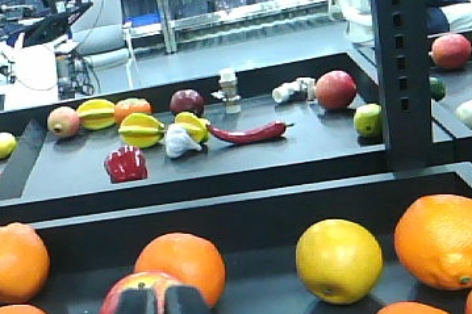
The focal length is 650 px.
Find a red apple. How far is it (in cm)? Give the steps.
Location: (334, 87)
Opposite edges: (316, 93), (355, 86)
Size in pixels = √((355 - 316)² + (93 - 86)²) = 40 px
Physical size ≈ 7.5 cm
Depth = focal length × physical size / size in pixels = 650 × 7.5 / 40 = 121.9 cm
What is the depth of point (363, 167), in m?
0.886
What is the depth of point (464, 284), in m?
0.621
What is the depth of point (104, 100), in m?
1.612
